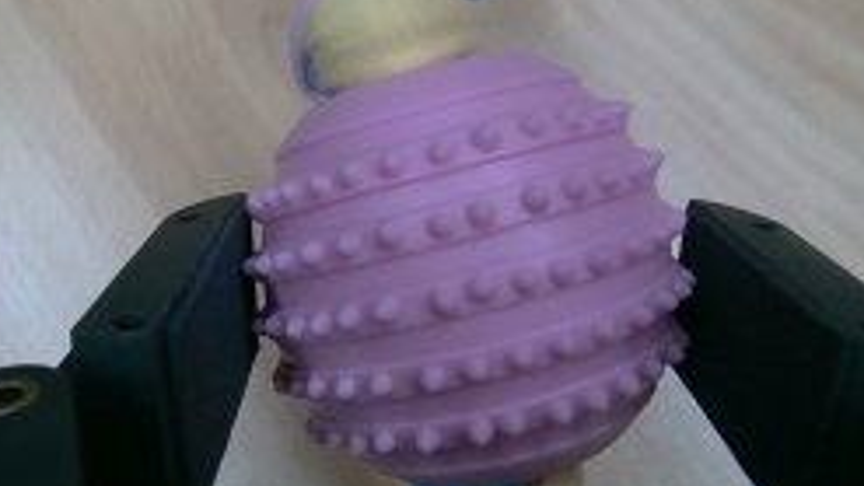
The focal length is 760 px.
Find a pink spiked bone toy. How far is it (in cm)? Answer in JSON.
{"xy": [470, 270], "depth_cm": 7.8}
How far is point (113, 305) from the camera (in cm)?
7.4
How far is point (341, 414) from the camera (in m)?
0.084
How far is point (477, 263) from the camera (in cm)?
7.8
